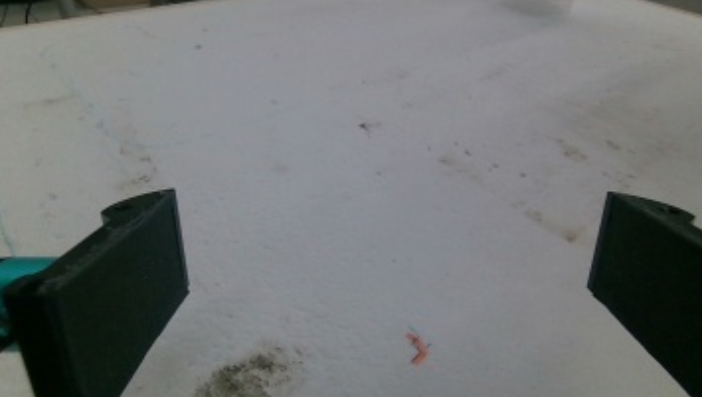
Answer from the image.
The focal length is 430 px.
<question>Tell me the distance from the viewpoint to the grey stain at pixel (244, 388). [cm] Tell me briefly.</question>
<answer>Its depth is about 12.3cm.</answer>
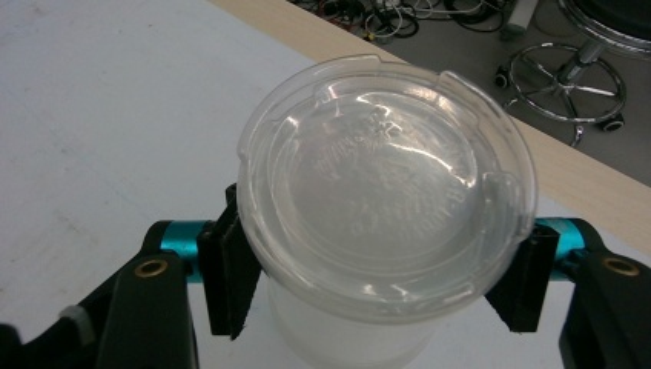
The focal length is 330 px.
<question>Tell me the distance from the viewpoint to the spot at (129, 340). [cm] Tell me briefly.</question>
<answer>Its depth is about 4.7cm.</answer>
